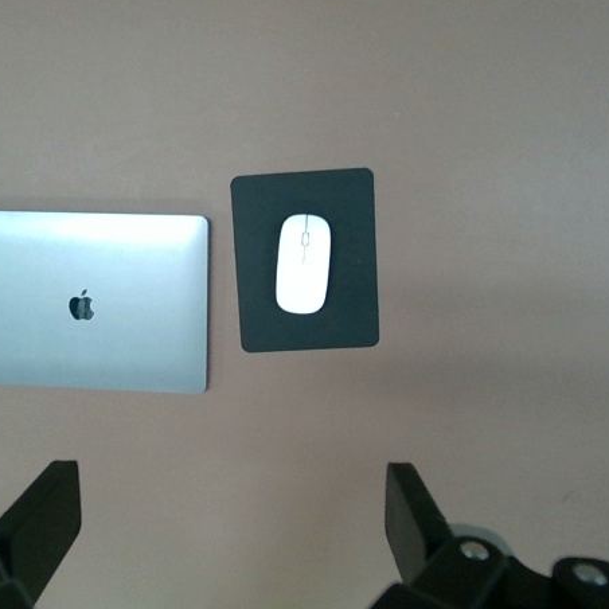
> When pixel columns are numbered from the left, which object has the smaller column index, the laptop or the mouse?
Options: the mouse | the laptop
the laptop
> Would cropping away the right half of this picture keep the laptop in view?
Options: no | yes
yes
